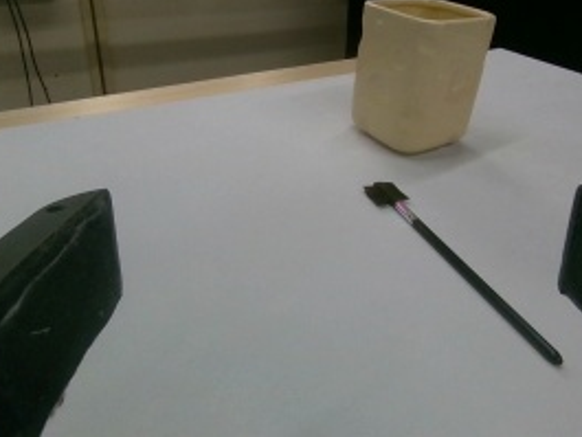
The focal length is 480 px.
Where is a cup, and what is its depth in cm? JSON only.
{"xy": [427, 38], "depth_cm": 33.5}
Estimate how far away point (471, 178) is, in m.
0.364
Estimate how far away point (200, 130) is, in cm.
40.8
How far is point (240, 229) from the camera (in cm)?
29.3
